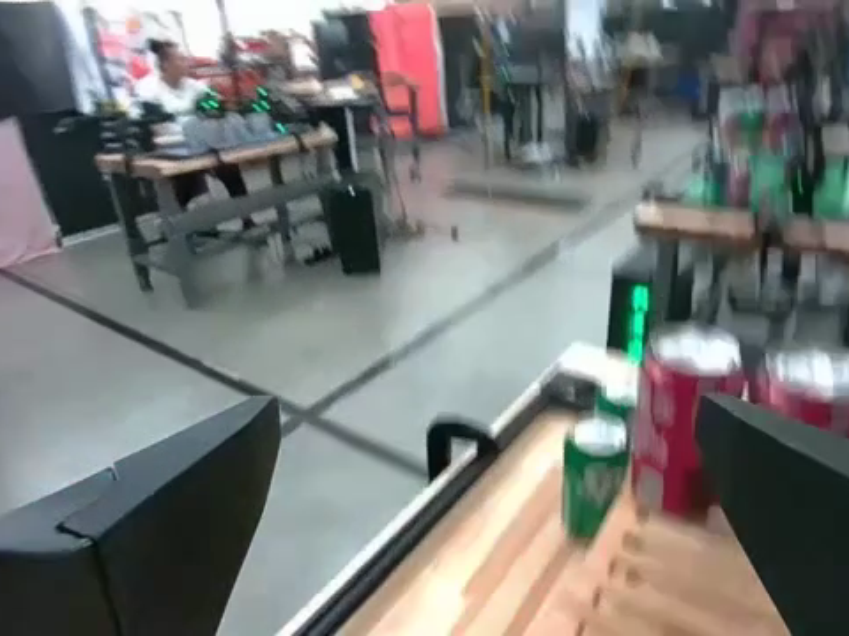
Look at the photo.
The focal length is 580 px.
Query: Looking at this frame, should the TCP go left to align with the red can near column 690, row 368? Format: JSON
Result: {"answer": false}
